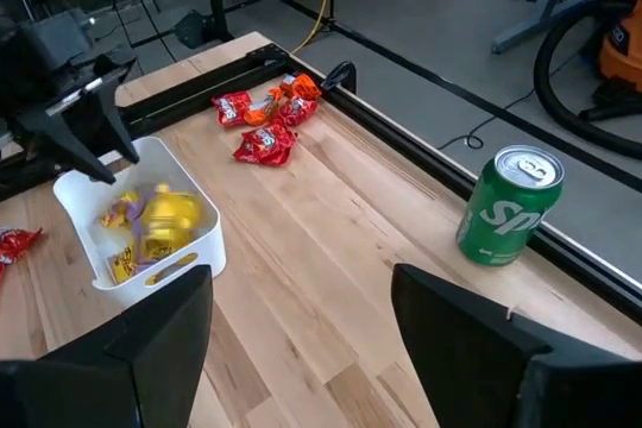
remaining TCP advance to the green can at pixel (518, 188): 21.9 centimeters
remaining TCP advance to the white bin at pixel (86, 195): 36.6 centimeters
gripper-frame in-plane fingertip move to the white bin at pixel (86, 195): 24.5 centimeters to the left, 9.3 centimeters down
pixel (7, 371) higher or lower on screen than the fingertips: Lower
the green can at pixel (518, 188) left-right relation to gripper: Right
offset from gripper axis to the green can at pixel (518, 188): 20.1 centimeters to the right, 3.9 centimeters down
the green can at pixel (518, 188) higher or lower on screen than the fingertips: Higher
